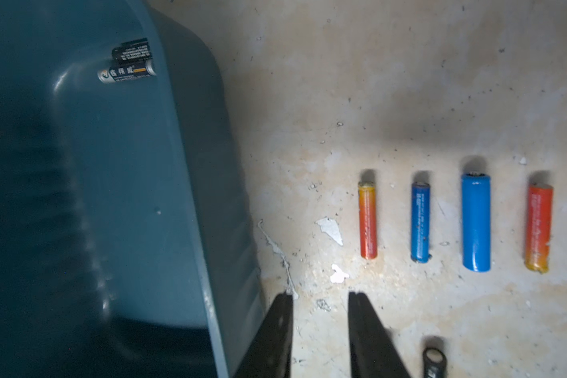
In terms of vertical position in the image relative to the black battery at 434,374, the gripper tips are further up.
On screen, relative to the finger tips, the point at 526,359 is lower.
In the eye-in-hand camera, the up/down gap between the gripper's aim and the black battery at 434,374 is 88 millimeters down.
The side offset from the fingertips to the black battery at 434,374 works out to 73 millimeters to the right.
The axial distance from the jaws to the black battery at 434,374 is 26 millimeters.
